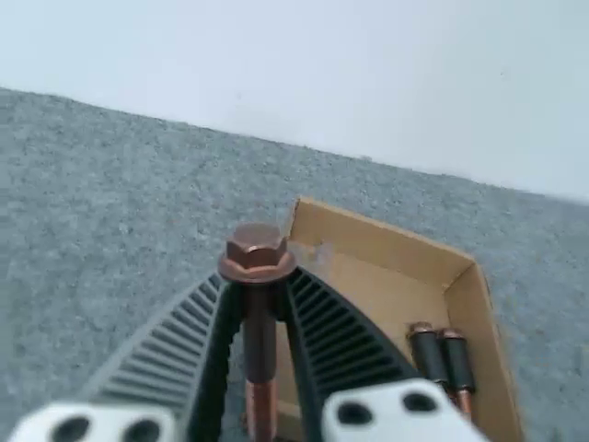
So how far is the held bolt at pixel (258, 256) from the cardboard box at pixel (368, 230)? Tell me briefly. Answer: ~20.1 cm
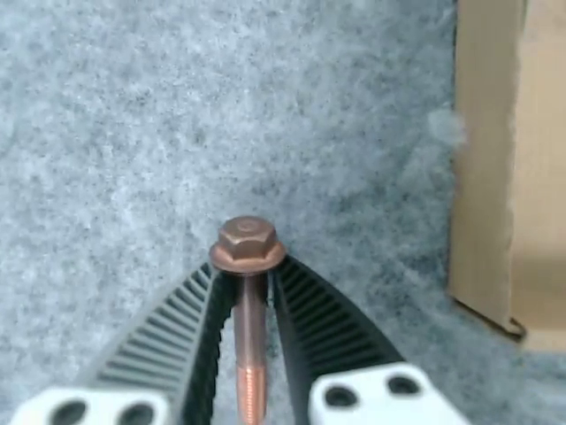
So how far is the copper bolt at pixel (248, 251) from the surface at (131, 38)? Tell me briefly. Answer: ~9.5 cm
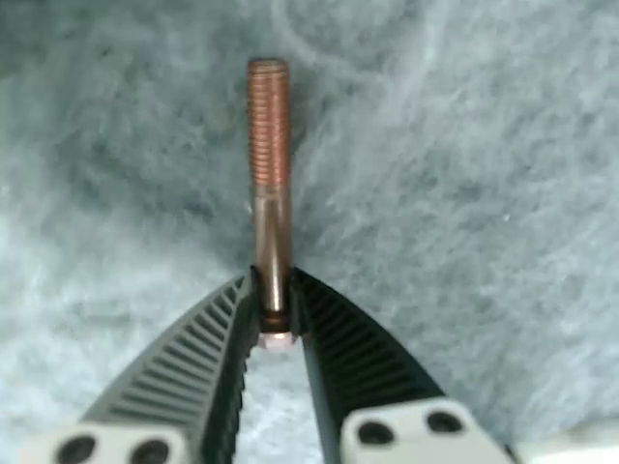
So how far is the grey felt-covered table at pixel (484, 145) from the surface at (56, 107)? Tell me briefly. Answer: ~10.2 cm
